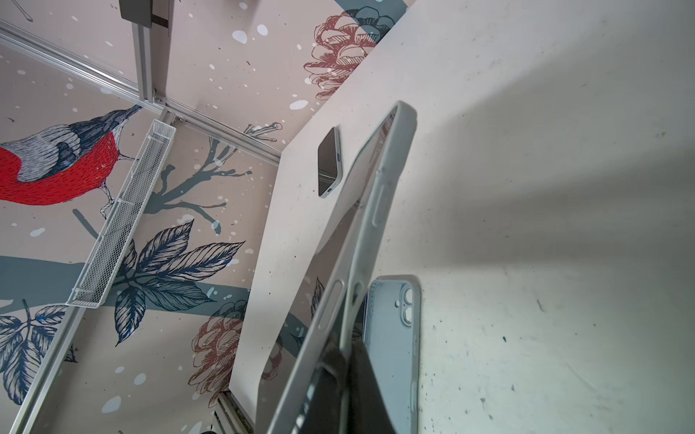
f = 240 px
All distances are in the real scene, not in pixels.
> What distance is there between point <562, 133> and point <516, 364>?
about 6.7 in
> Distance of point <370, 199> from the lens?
about 3.9 in
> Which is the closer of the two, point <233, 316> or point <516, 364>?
point <516, 364>
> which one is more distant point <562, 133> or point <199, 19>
point <199, 19>
